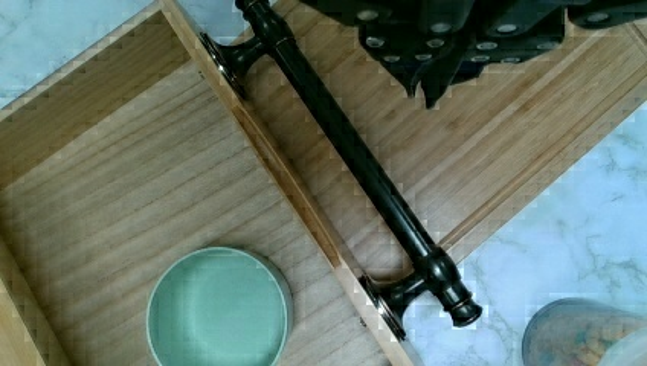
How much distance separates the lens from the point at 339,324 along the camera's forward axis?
0.41m

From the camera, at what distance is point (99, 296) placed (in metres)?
0.42

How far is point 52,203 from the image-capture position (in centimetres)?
43.2

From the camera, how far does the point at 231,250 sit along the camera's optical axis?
14.30 inches

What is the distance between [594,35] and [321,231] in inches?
12.23

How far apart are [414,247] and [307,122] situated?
6.27 inches

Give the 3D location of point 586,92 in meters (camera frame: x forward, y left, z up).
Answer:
(0.425, -0.230, 0.077)

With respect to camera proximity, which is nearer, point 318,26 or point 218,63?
point 218,63

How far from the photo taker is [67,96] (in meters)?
0.39

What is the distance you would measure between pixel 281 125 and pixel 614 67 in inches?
12.02

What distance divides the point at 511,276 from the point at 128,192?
35.5 centimetres

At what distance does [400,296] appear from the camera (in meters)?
0.34

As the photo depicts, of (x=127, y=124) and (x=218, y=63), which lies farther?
(x=127, y=124)

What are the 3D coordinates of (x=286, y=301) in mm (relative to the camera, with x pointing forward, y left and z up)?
(362, 34, -95)

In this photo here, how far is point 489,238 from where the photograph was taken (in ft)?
1.43

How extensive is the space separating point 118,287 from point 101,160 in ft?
0.38

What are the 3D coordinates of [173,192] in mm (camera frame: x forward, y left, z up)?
(425, 142, -13)

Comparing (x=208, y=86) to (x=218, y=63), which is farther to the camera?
(x=208, y=86)

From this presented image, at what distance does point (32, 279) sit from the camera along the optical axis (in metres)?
0.42

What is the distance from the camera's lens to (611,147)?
43.0 centimetres

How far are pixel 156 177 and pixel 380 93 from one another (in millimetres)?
219
